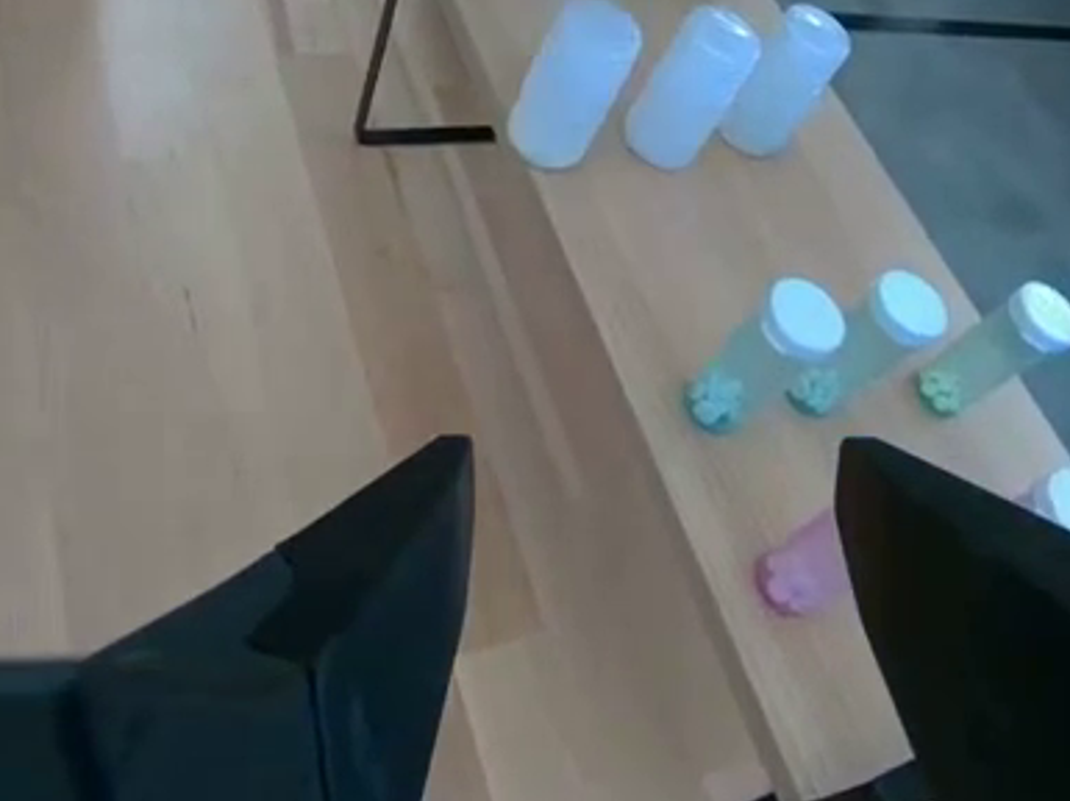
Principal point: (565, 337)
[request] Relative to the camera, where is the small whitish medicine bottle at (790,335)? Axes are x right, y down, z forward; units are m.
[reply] (0.068, 0.003, 0.270)
